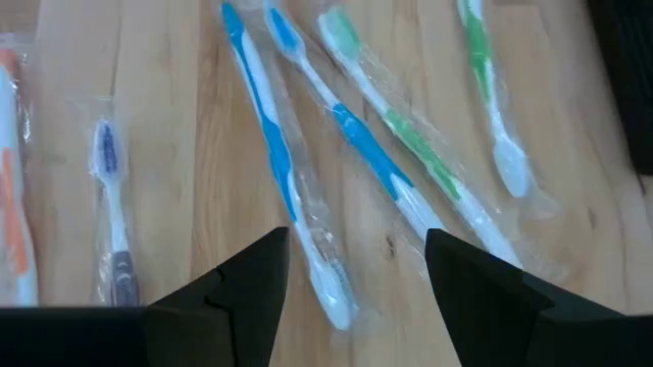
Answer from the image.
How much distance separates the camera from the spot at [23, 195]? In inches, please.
6.4

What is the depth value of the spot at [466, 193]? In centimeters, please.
17.7

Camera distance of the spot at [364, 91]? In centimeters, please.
19.0

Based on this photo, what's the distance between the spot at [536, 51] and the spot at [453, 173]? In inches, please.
4.0

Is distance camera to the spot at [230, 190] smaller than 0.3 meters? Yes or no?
Yes

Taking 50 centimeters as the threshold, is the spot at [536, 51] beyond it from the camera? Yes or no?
No

